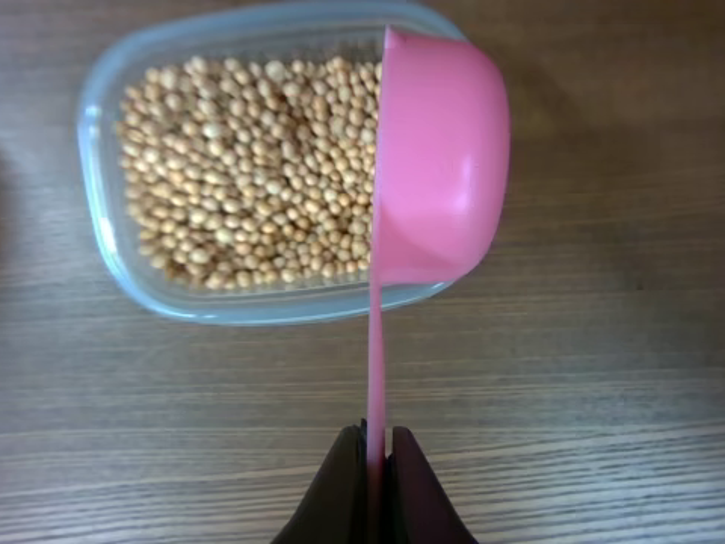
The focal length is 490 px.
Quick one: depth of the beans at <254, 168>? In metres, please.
0.216 metres.
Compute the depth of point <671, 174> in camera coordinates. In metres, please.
0.258 metres.
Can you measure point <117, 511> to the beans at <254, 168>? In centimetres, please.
21.7 centimetres.
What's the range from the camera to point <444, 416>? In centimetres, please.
27.5 centimetres.
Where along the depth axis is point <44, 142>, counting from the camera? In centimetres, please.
26.3 centimetres.
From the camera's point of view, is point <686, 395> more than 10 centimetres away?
Yes.
